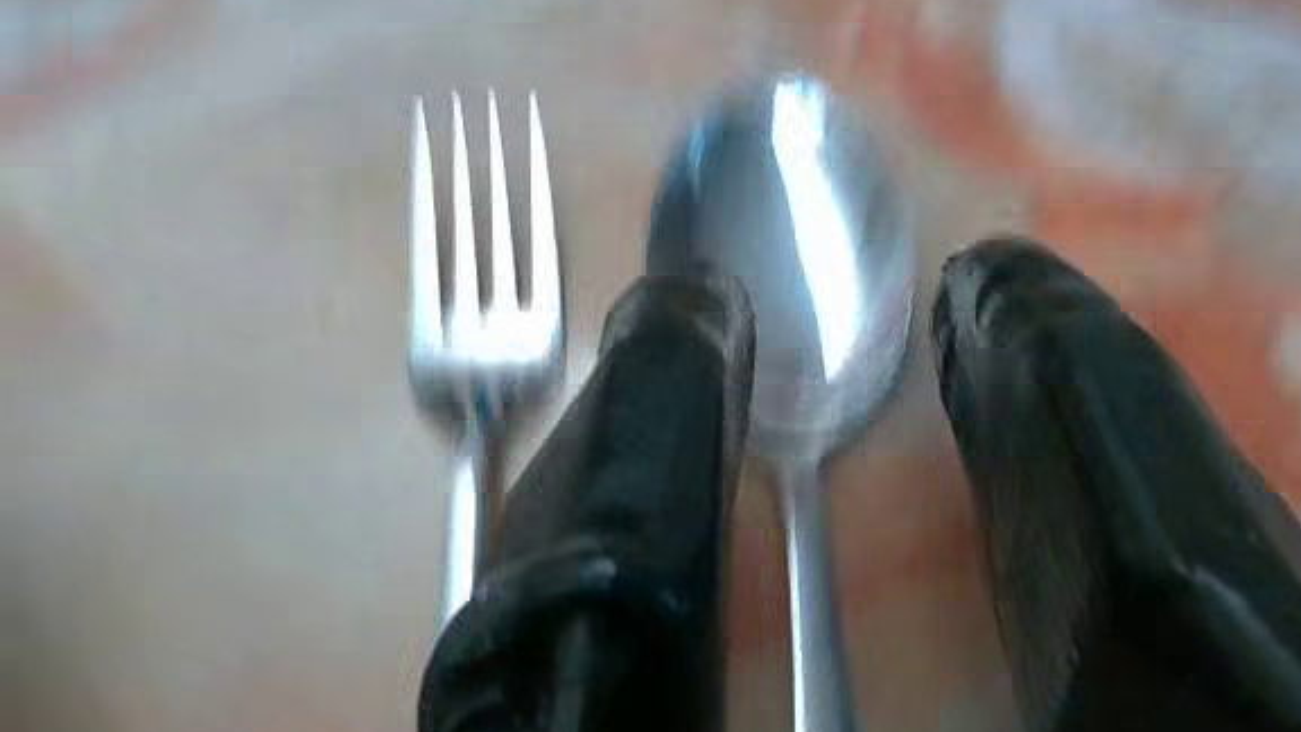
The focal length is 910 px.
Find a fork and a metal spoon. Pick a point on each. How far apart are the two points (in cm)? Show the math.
Fork: at (479, 358), depth ≈ 12.8 cm
Metal spoon: at (775, 195), depth ≈ 13.6 cm
Difference across the image ≈ 4.9 cm
Depth difference = 13.6 − 12.8 = 0.8 cm
Distance = √(difference across the image² + depth difference²) = √(4.9² + 0.8²) = 5.0 cm
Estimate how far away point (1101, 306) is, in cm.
7.8
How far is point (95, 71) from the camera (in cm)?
17.7
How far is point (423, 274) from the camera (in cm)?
13.9
